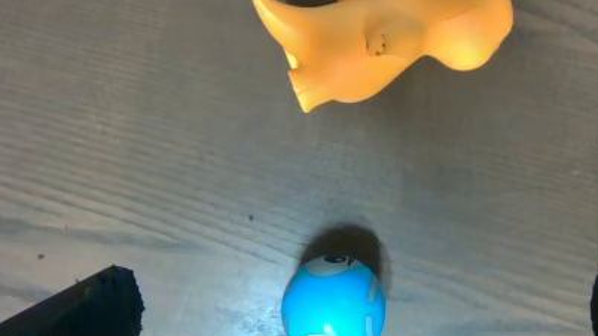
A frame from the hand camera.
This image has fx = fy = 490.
<question>Tool tip moves 0.4 meters along its heading. Still short of the yellow toy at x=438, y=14 afterwards?</question>
<answer>no</answer>
<question>Forward distance along the tool axis, fingertips to the blue ball in meters?</question>
<answer>0.113 meters</answer>
<question>Sideways, where's the yellow toy compared to the fingertips in meters?</question>
<answer>0.043 meters to the right</answer>
<question>Report the yellow toy's offset above or below the gripper's aim line in the end effector's frame. I need it in meters.</question>
<answer>0.010 meters up</answer>
<question>What planar nudge makes the fingers point straight at the blue ball in meters?</question>
<answer>0.014 meters to the left, 0.124 meters down</answer>
